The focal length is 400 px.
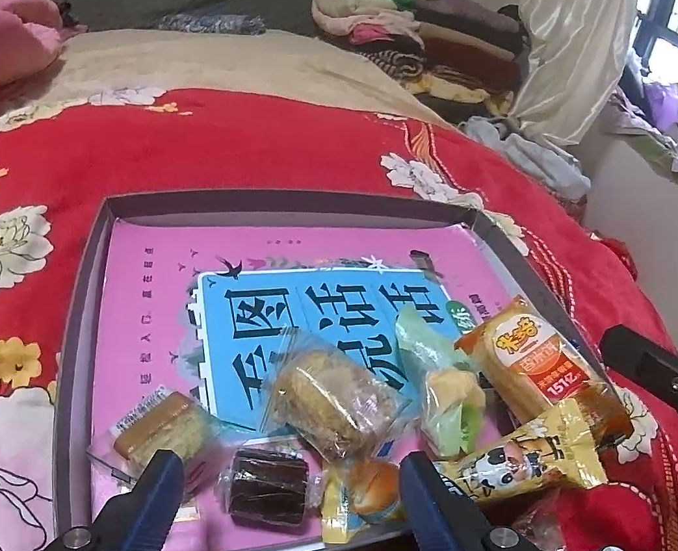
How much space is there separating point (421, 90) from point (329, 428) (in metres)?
1.647

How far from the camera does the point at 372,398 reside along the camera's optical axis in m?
0.163

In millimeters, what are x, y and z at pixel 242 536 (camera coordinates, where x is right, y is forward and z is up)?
(-36, 129, -101)

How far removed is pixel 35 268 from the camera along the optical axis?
197 mm

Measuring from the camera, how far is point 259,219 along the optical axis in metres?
0.287

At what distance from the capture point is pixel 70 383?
0.138 m

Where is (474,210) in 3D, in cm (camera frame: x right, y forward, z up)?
(12.2, 34.4, 6.1)

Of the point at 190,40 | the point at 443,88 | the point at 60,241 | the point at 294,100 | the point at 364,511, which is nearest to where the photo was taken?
the point at 364,511

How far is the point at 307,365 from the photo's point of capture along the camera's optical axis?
0.168 meters

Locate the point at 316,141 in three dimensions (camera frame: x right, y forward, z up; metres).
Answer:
(-0.023, 0.453, 0.158)

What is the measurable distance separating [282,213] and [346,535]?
0.729 feet

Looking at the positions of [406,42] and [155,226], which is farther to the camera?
[406,42]

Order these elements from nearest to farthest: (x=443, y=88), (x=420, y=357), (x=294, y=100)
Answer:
(x=420, y=357), (x=294, y=100), (x=443, y=88)

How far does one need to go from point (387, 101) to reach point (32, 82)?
0.750m

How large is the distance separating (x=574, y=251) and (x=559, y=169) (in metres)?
1.089

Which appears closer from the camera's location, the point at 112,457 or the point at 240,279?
the point at 112,457

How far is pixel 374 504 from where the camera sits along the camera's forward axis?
0.134 m

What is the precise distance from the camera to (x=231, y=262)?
25.2 centimetres

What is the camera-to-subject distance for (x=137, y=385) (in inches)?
6.64

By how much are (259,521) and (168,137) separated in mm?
387

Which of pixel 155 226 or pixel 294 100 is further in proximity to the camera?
pixel 294 100

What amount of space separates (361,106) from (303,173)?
0.379 metres

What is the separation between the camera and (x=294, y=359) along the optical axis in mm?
170
